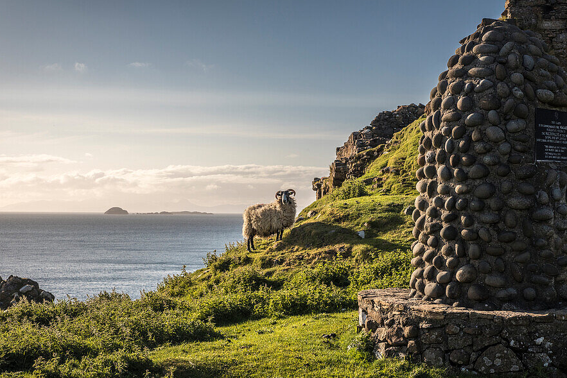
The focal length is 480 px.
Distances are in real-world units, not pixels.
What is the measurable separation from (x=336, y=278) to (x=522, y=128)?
867cm

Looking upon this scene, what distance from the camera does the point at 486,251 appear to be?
25.7ft

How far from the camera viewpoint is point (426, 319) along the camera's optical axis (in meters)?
7.58

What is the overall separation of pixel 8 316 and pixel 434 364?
486 inches

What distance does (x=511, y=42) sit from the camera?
8.22m

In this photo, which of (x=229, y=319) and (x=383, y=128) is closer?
(x=229, y=319)

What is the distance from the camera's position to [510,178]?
791 cm

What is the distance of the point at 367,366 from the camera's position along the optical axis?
801cm

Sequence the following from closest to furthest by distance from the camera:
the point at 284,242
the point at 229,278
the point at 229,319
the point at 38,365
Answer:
the point at 38,365
the point at 229,319
the point at 229,278
the point at 284,242

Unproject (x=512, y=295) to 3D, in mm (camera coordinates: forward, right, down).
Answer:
(7575, 3668, 1706)

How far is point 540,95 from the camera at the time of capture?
8095 millimetres

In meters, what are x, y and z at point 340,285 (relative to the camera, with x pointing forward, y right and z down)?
(15.11, 1.79, 3.06)

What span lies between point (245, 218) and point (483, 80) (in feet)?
54.9

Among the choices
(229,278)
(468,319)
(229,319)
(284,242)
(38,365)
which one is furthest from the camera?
(284,242)

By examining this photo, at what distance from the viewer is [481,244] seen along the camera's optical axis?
7912 millimetres

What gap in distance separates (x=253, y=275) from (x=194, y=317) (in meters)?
4.33

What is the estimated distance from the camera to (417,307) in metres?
7.77

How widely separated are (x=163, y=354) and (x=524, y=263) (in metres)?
6.85

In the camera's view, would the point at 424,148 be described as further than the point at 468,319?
Yes

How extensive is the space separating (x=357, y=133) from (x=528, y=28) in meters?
20.9

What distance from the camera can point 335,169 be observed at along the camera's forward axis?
3757cm

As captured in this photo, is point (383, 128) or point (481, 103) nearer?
point (481, 103)

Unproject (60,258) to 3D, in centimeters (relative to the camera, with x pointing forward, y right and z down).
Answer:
(6658, -3041, 959)
